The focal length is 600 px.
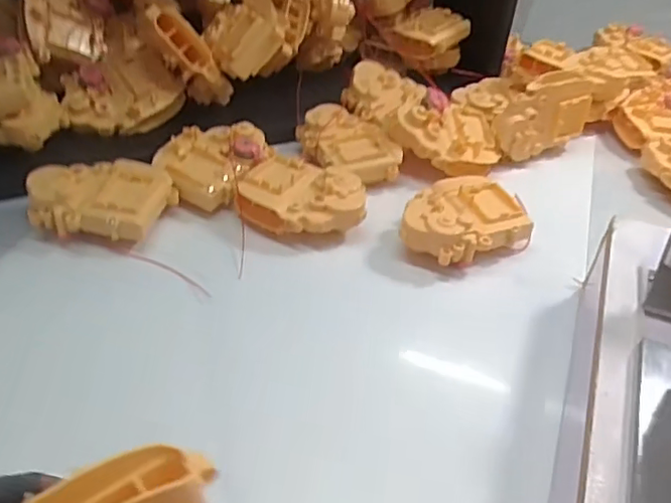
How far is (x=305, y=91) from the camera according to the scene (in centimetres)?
75.4

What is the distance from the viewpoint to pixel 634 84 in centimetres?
67.0

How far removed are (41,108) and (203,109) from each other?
13.7 cm

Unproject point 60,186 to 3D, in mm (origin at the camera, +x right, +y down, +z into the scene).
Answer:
(-196, -46, 426)

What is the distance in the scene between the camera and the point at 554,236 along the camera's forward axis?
1.558ft

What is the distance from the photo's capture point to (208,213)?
0.467 meters

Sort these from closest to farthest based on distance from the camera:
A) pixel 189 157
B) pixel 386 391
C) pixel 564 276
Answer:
pixel 386 391
pixel 564 276
pixel 189 157

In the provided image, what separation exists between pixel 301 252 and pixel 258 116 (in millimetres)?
213

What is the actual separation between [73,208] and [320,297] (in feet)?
0.607

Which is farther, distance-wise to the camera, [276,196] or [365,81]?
[365,81]

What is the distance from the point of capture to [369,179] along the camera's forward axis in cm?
49.5

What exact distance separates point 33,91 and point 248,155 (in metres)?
0.177

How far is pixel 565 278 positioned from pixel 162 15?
37.8 centimetres

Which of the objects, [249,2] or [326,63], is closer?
[249,2]

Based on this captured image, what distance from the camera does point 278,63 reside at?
0.572 metres

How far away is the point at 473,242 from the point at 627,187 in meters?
0.212

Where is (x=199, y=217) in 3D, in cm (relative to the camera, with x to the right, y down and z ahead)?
(-10.6, -2.6, 46.8)

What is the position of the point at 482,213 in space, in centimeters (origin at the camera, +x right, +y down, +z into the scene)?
(10.8, -2.8, 44.2)

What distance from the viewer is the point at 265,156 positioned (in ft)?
1.604

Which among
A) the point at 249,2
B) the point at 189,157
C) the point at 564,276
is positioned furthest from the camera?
the point at 249,2

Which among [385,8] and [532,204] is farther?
[385,8]

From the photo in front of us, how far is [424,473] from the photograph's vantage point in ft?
1.048

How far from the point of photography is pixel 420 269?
1.456 feet
